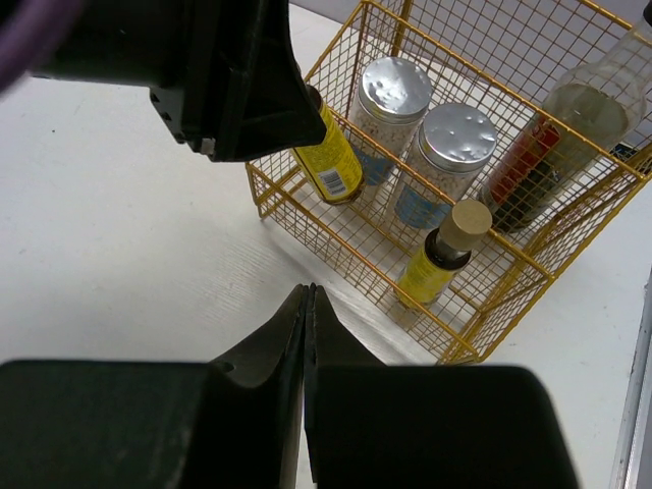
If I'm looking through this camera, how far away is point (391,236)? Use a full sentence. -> Along the camera's viewing axis, point (391,236) is 42.8 centimetres out.
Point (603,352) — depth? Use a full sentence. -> Point (603,352) sits 42.7 centimetres from the camera.
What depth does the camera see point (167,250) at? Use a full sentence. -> Seen from the camera, point (167,250) lies at a depth of 44.5 centimetres.
